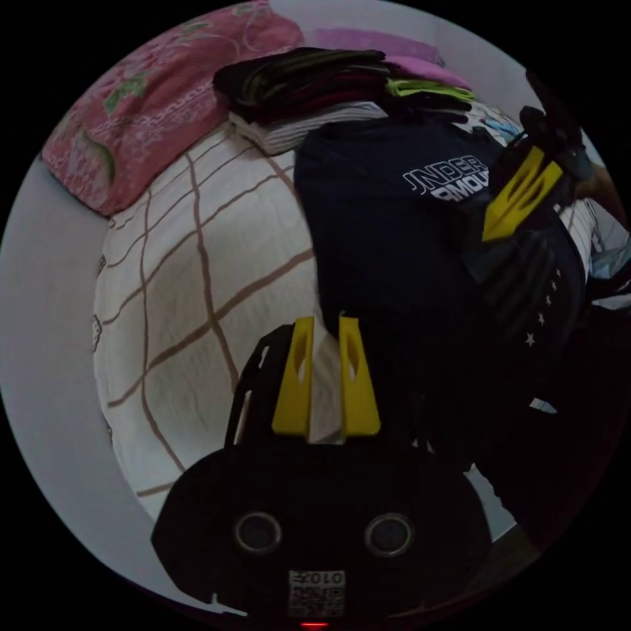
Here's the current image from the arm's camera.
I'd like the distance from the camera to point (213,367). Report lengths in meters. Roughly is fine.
It's about 0.22 meters away.
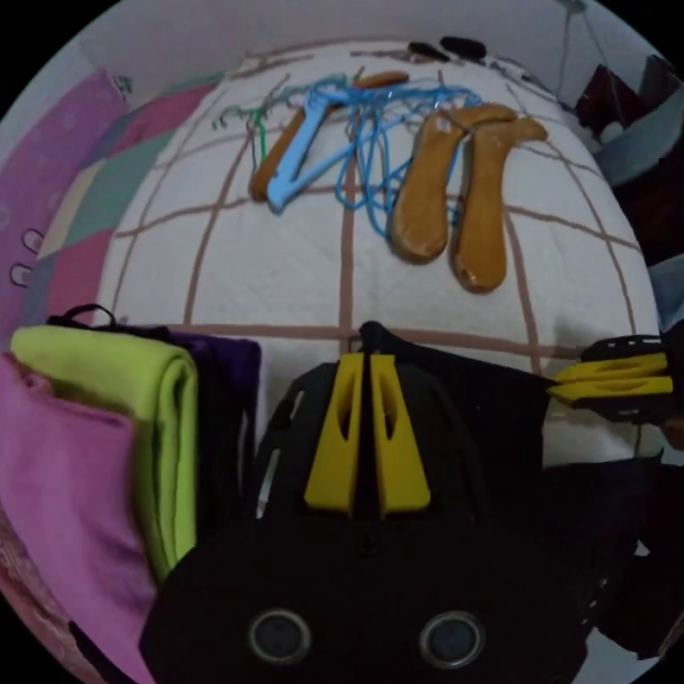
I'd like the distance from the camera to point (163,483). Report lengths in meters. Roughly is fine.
It's about 0.10 meters away.
